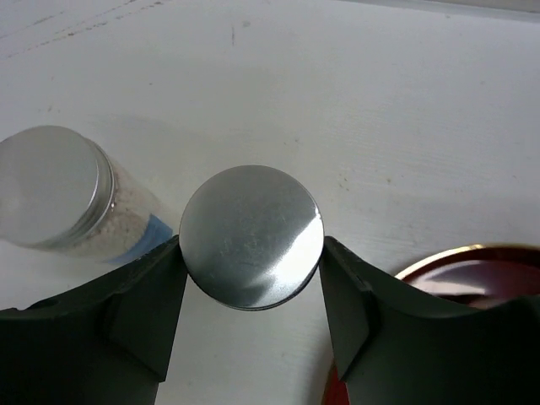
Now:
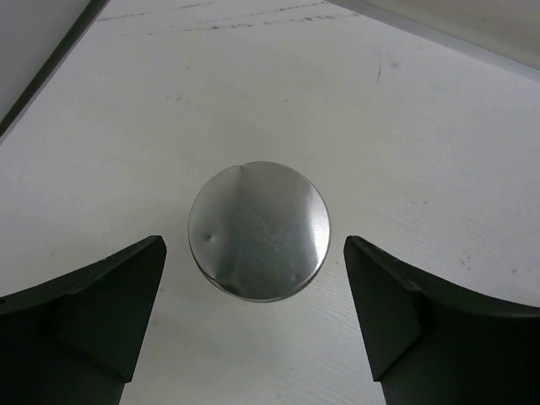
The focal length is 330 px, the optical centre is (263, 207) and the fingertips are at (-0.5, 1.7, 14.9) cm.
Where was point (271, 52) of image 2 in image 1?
[128, 43]
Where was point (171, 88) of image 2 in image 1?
[41, 100]
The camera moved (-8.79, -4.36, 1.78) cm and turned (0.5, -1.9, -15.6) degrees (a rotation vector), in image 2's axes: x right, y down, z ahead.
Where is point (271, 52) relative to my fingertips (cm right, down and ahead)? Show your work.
Same point in image 1: (128, 43)
Lens distortion: small
Corrected for the turn = (128, 43) rotated by (-0.5, 1.9, 15.6) degrees = (189, 20)
Shift in x = 189 - 271 = -82 px
Pixels from centre = 189 - 263 = -74 px
Depth = (focal length * move right - pixels from centre * move ahead) / shift = (330 * (-8.79) - (-74) * 1.78) / (-82) = (-2900.7 - (-131.72)) / (-82) = -2768.98 / (-82) = 33.8 cm
Right of the camera = (x - centre x) * depth / focal length = (271 - 263) * 33.8 / 330 = 0.8 cm
Down from the camera = (y - centre y) * depth / focal length = (52 - 207) * 33.8 / 330 = -15.9 cm
From the fingertips = (right, down, depth) - fingertips = (0.8, -15.9, 33.8) - (-0.5, 1.7, 14.9) = (1.3, -17.6, 18.9) cm
If I closed now, would that point be between the fingertips? no
